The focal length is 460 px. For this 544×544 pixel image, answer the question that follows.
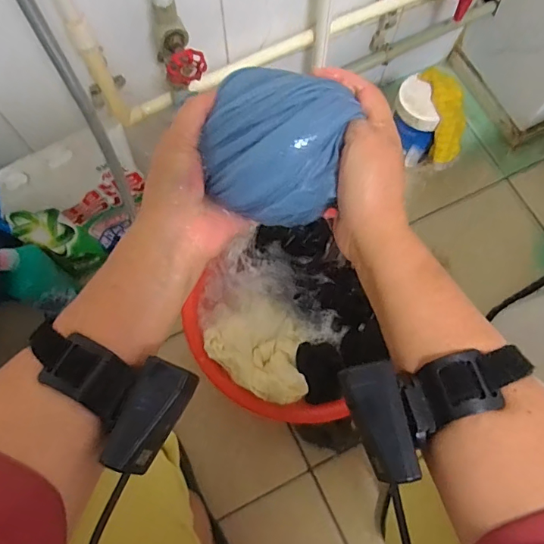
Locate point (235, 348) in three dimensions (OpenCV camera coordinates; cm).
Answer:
(-5.8, 12.1, 72.6)

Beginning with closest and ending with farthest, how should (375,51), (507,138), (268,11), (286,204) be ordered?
(286,204), (268,11), (375,51), (507,138)

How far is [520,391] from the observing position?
25.6 centimetres

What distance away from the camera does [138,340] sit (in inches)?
12.49

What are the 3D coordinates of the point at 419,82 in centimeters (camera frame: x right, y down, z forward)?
(25.4, -32.6, 79.3)

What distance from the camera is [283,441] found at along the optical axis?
78.4 centimetres

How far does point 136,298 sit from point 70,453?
104mm

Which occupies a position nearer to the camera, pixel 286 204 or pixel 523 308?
pixel 286 204

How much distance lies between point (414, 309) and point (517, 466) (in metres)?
0.098

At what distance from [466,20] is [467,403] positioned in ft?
3.017

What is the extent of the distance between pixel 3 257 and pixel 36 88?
254mm

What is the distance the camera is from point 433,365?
269 mm

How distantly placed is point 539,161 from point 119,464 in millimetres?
997

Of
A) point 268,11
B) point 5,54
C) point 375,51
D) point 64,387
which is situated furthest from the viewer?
point 375,51

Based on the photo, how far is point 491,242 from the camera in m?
0.891

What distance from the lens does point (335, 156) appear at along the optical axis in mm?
326

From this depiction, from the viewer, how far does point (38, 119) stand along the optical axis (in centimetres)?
70.5

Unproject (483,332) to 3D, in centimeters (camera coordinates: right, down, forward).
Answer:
(12.7, 3.6, 27.7)

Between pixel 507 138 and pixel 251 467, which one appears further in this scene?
pixel 507 138

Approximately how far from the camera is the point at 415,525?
15.70 inches

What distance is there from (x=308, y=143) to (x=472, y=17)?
80.1cm

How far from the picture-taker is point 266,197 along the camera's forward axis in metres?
0.337

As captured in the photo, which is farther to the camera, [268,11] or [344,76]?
[268,11]
